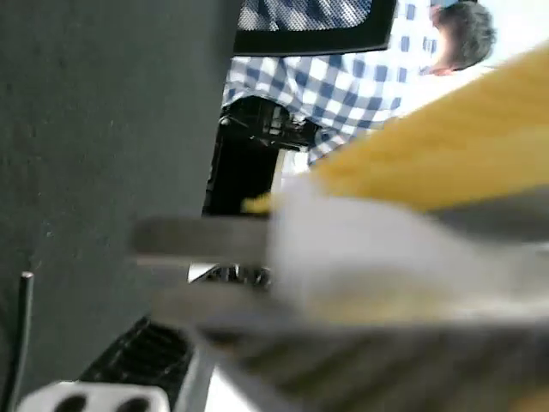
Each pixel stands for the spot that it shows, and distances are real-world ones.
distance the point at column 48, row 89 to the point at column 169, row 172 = 8.4 inches
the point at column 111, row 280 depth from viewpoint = 13.1 inches
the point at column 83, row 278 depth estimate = 11.3 inches
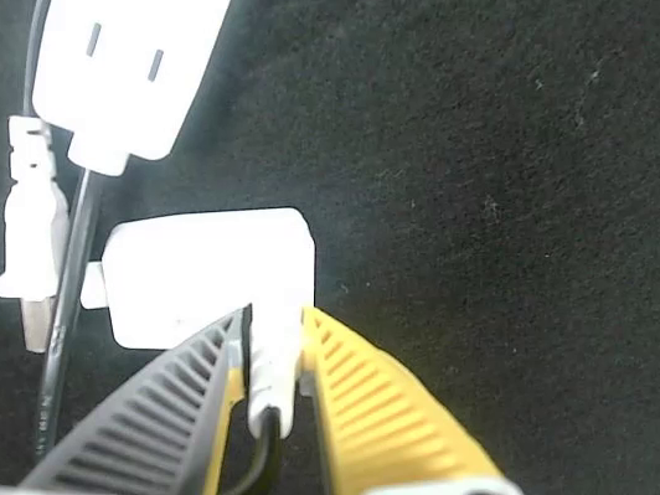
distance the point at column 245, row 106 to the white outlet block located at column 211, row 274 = 1.7 inches
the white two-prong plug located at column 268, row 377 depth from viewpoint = 4.3 inches
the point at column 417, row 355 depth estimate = 7.0 inches
